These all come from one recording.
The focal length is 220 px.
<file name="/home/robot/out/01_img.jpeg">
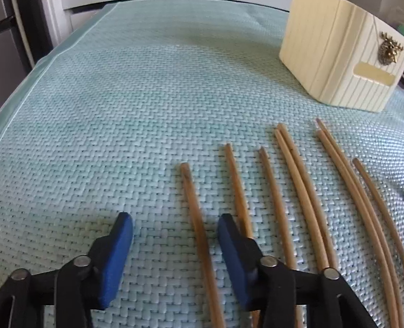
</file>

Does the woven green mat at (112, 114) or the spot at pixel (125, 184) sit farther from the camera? woven green mat at (112, 114)
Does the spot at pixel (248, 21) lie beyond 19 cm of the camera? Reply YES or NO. YES
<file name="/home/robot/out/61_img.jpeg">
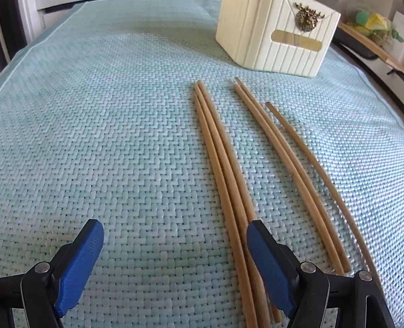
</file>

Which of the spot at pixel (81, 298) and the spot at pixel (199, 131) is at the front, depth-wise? spot at pixel (81, 298)
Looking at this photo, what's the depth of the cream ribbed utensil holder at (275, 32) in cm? 23.7
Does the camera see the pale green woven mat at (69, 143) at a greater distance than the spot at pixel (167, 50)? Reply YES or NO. NO
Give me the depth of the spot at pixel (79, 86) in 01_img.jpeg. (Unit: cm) 20.6
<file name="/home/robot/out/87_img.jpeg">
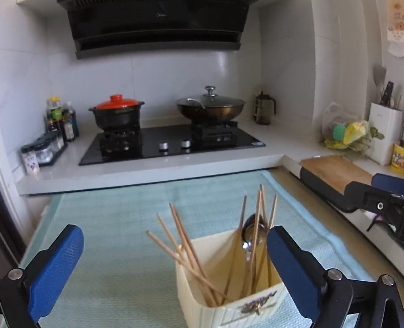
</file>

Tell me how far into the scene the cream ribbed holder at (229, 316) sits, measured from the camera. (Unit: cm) 23.8
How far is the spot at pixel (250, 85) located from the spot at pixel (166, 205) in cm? 98.5
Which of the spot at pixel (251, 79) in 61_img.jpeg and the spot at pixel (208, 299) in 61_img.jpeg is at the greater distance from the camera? spot at pixel (251, 79) in 61_img.jpeg
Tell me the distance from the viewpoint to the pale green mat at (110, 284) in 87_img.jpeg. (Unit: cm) 35.7
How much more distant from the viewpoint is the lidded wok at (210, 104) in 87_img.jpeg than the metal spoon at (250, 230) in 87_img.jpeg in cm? 53.3
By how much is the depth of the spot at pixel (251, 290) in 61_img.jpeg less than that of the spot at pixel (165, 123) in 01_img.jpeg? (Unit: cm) 6.3
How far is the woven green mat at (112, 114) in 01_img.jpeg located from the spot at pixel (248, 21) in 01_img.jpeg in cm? 40.8
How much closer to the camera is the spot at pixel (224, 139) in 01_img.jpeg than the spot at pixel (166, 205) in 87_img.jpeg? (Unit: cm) 44.6
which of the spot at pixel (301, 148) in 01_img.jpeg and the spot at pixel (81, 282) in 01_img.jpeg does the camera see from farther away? spot at pixel (301, 148) in 01_img.jpeg
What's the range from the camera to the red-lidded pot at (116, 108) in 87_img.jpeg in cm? 81.1
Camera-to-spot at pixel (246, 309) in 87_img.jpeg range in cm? 24.2
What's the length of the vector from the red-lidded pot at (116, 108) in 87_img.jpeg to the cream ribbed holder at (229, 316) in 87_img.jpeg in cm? 80.7
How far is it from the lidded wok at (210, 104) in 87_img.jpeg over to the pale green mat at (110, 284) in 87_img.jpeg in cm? 73.6
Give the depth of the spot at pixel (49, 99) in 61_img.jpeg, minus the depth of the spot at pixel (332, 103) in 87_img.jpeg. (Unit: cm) -68.7
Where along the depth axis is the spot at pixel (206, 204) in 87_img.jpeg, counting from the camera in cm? 62.8
